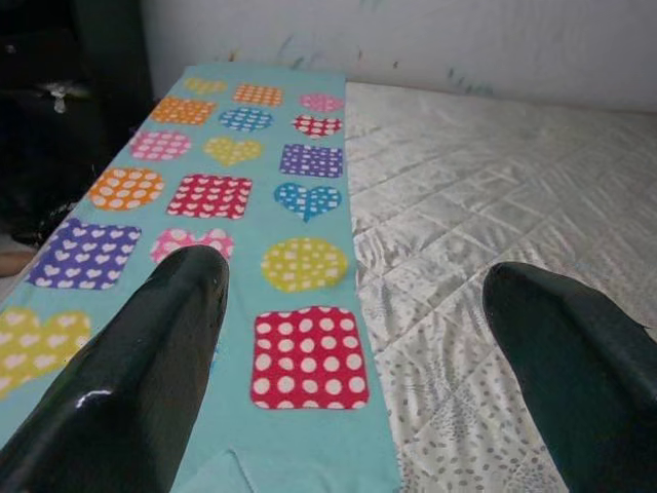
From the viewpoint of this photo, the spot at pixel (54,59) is 954 mm away.
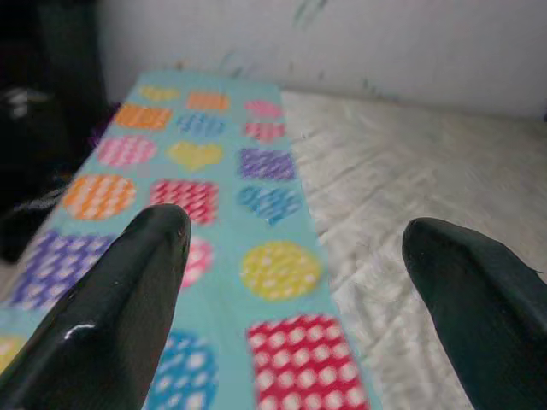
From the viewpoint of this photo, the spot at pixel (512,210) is 837 mm away.
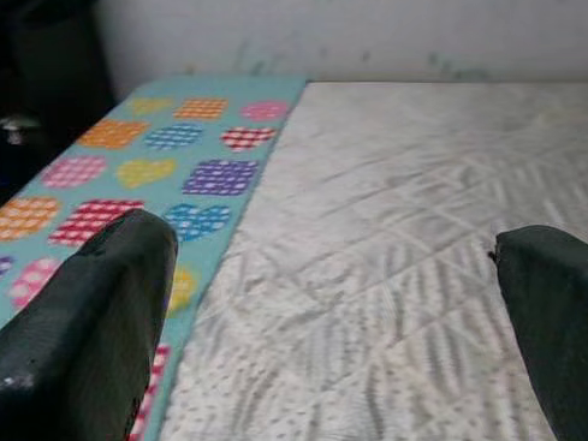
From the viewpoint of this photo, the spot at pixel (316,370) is 564 mm away.
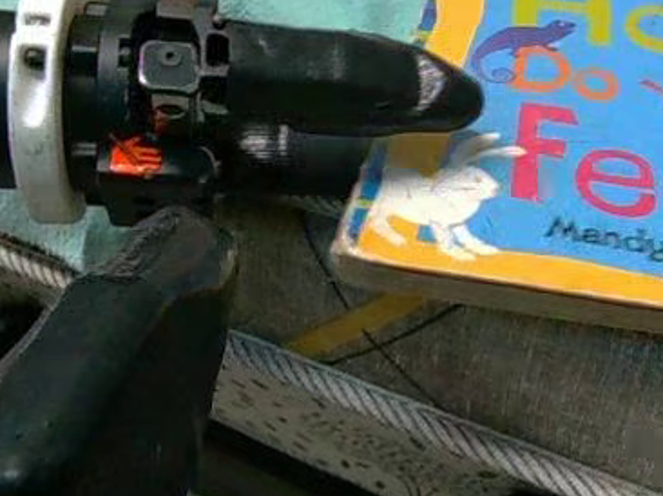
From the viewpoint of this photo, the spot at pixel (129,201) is 190 mm away.
